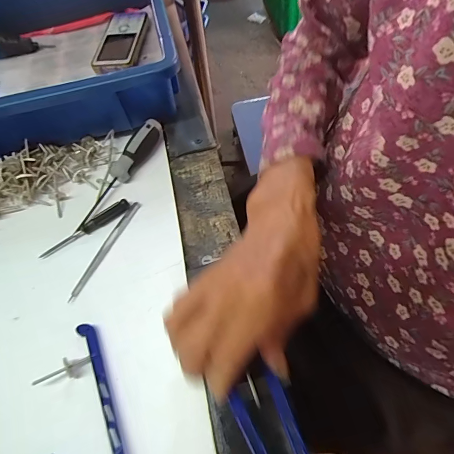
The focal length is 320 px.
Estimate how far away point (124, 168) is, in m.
0.321
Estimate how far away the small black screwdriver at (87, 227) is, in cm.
30.7
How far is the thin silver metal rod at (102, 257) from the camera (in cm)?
29.5
